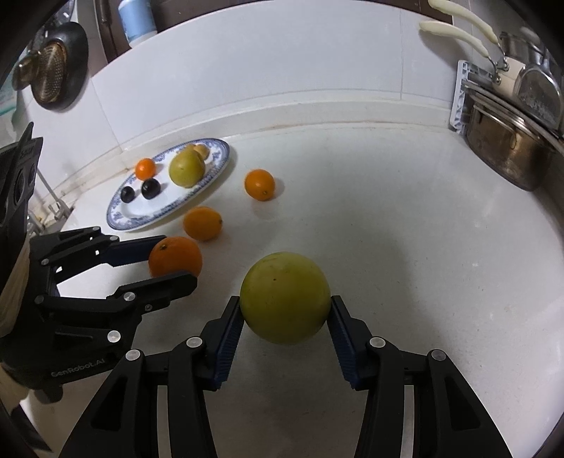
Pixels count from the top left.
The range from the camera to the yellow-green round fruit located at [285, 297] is 9 centimetres.
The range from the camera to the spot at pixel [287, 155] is 28 centimetres.
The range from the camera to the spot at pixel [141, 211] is 25 centimetres.
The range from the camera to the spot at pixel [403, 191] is 21 centimetres.
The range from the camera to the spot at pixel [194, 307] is 16 centimetres.
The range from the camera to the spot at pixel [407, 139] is 29 centimetres.
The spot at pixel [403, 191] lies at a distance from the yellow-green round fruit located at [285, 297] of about 19 centimetres.
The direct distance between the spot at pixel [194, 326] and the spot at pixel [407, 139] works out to 38 centimetres.
